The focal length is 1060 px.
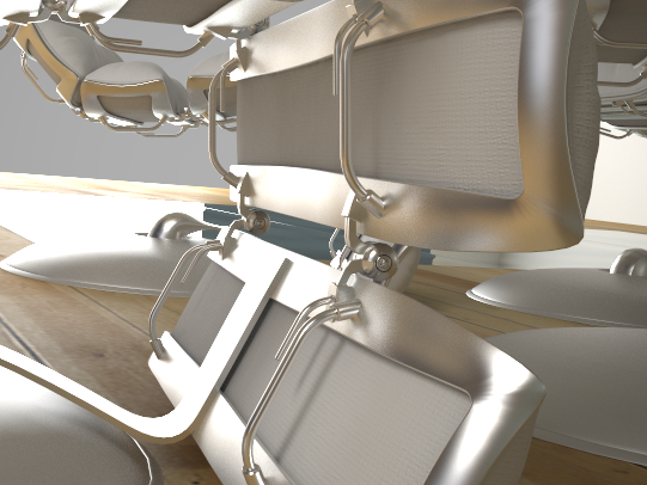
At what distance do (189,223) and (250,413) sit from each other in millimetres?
1170

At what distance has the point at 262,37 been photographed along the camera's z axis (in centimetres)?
77

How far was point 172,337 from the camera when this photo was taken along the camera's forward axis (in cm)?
89

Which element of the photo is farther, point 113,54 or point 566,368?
point 113,54

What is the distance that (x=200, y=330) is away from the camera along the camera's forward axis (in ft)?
2.68

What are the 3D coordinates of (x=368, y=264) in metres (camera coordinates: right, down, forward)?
(0.02, 0.01, 0.57)

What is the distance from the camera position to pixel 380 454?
0.48m

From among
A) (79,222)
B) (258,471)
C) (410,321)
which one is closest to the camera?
(410,321)

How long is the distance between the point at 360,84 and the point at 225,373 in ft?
0.70

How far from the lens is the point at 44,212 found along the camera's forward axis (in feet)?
10.4

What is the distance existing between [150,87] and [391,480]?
112 cm

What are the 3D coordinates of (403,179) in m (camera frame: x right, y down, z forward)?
(0.04, -0.03, 0.53)

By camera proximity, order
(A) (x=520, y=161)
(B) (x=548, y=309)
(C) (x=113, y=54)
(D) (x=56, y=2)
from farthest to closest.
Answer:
(C) (x=113, y=54), (B) (x=548, y=309), (D) (x=56, y=2), (A) (x=520, y=161)

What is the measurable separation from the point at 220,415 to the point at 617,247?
3633 millimetres

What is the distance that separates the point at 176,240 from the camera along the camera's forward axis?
5.68ft

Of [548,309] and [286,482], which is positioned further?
[548,309]

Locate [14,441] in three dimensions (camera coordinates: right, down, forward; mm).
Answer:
(-167, 108, 575)

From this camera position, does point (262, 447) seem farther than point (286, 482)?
Yes

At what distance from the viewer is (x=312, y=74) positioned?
67cm

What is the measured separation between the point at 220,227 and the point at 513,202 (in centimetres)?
134

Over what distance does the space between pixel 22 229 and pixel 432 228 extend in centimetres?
209

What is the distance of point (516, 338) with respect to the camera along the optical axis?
3.64ft

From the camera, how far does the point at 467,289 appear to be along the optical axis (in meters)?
2.03
